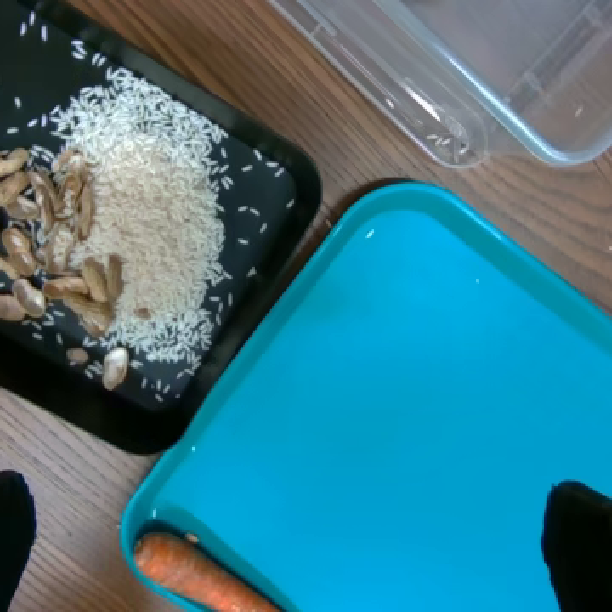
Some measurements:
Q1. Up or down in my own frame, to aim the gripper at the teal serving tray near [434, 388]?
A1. Down

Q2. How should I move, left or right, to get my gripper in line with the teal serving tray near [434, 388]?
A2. Right

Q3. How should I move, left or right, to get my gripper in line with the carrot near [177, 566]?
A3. Left

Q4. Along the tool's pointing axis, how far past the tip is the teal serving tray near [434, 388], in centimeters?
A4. Approx. 21 cm

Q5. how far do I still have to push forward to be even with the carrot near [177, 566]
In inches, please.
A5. Approx. 6 in

